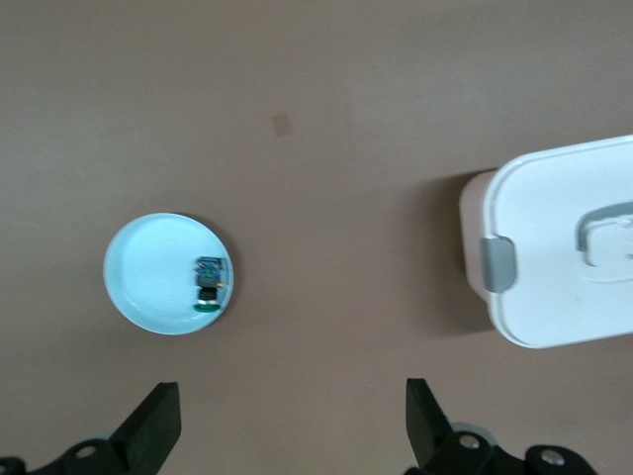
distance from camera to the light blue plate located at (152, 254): 0.574 m
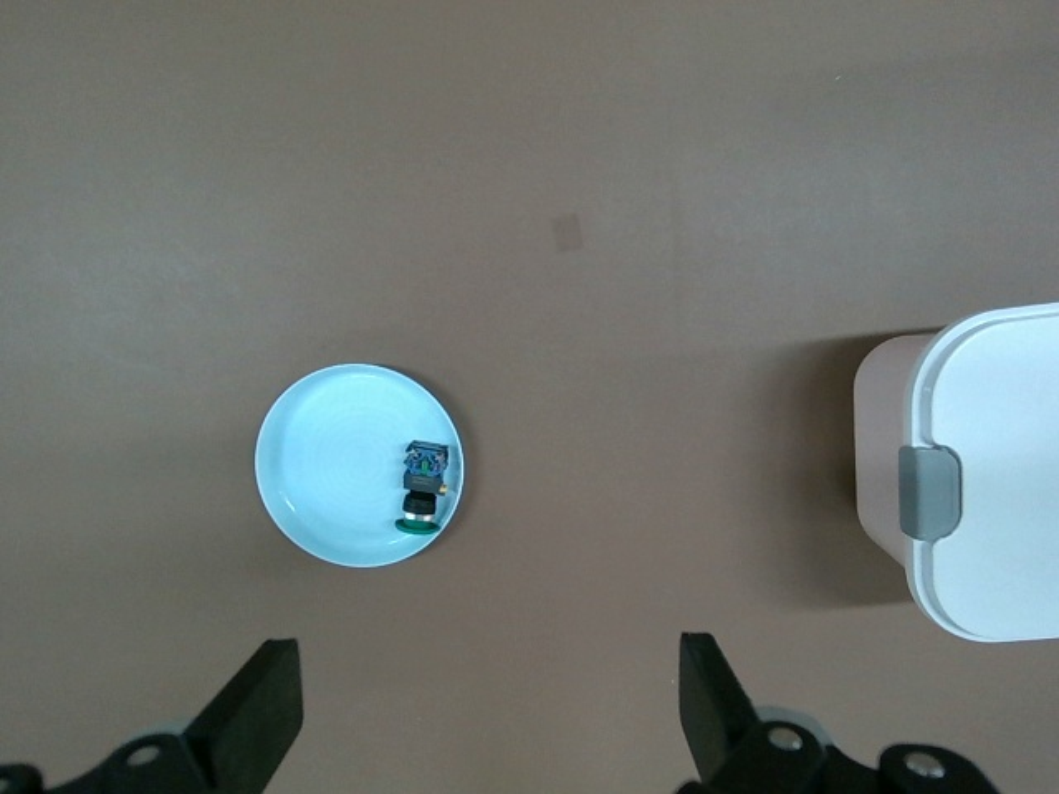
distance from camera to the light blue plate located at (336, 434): 0.580 m
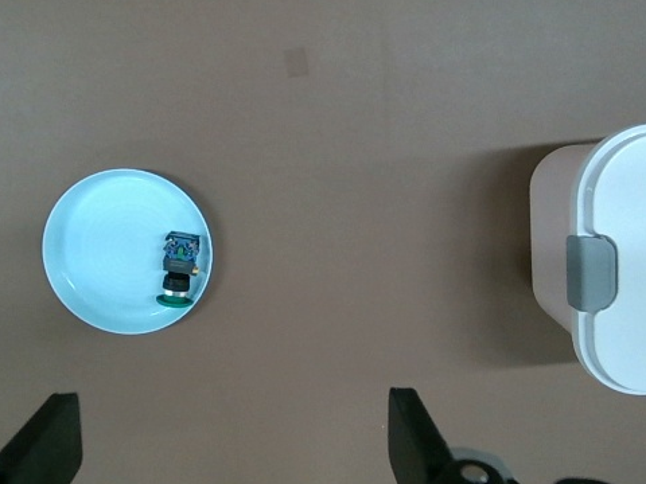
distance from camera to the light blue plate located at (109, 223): 0.579 m
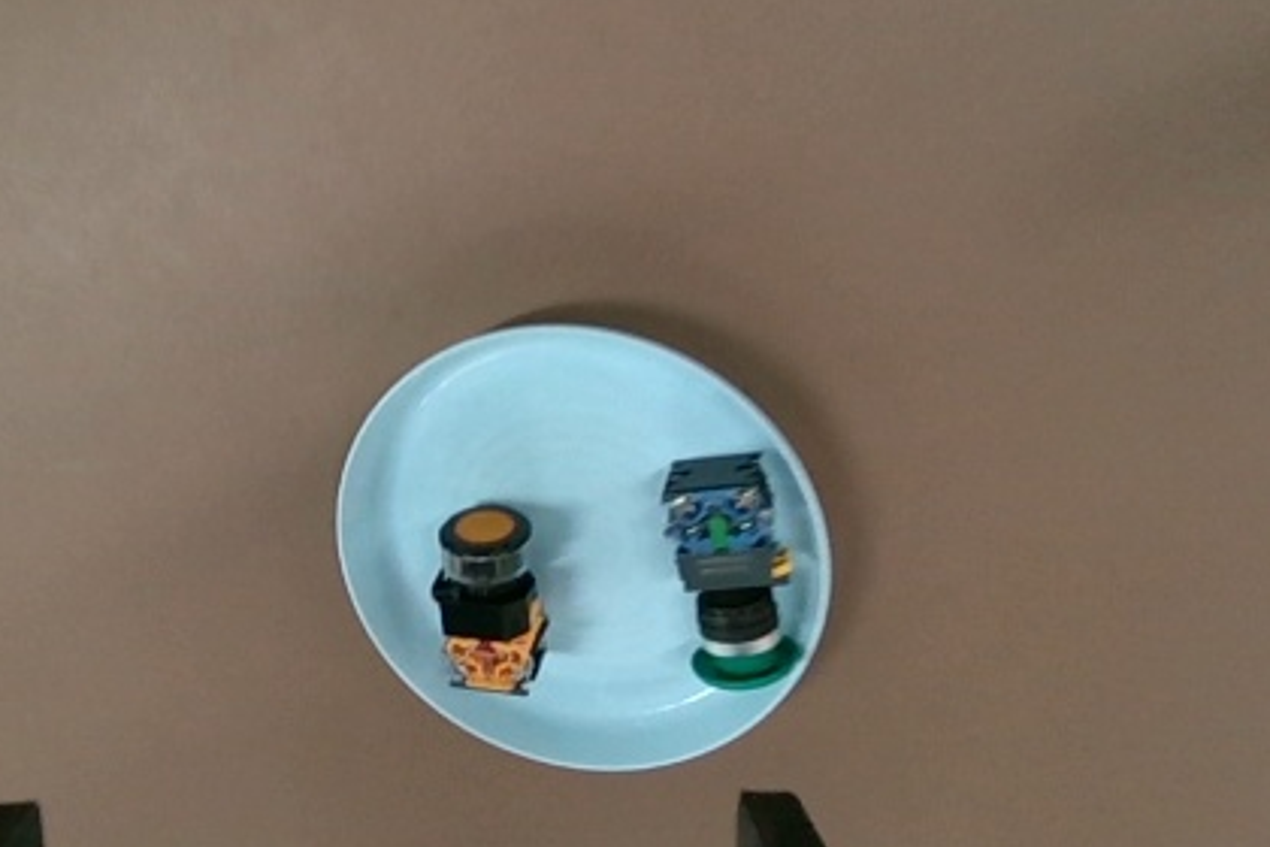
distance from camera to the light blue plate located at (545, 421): 0.437 m
